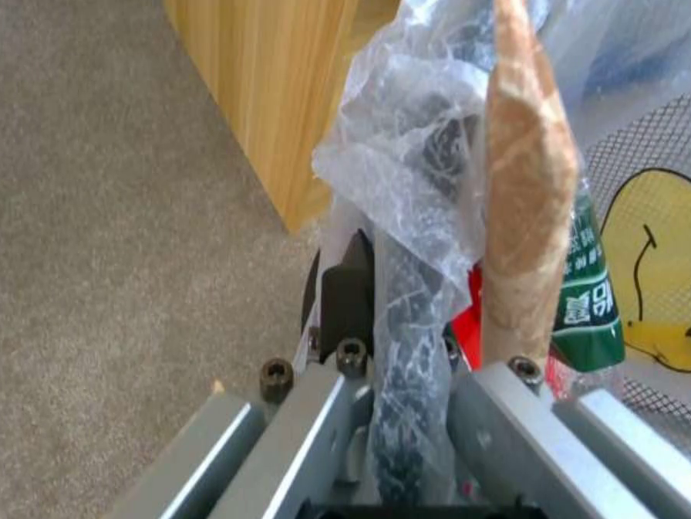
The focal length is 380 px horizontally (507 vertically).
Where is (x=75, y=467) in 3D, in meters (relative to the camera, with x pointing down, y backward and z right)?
(0.159, -0.373, -0.276)

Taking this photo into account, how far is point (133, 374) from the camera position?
1.379ft

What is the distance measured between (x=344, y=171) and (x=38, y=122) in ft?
1.89

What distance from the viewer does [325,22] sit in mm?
345

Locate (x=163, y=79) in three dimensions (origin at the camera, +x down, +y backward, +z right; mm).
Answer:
(-214, -587, -287)

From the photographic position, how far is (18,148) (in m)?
0.48

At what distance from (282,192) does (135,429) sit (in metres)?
0.28

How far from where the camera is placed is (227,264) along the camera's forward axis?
1.649 feet

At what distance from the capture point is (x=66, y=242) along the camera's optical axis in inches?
17.84

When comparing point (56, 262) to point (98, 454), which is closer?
point (98, 454)

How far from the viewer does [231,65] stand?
20.24 inches

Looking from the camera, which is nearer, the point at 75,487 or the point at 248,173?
the point at 75,487

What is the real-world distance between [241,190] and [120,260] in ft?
0.57

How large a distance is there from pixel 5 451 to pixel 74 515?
0.09 metres

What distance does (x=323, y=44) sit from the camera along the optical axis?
356mm

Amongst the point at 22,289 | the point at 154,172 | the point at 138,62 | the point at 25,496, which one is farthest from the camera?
the point at 138,62

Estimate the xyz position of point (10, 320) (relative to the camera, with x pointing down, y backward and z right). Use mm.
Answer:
(51, -405, -372)

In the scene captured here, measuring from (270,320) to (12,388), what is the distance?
0.28m

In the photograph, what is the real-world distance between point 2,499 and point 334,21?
46.0 centimetres

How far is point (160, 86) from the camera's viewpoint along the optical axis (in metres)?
0.58

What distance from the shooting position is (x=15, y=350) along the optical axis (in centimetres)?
39.6

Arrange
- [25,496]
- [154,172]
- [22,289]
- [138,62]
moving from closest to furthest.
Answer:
[25,496] → [22,289] → [154,172] → [138,62]

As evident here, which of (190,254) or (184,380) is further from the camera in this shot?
(190,254)
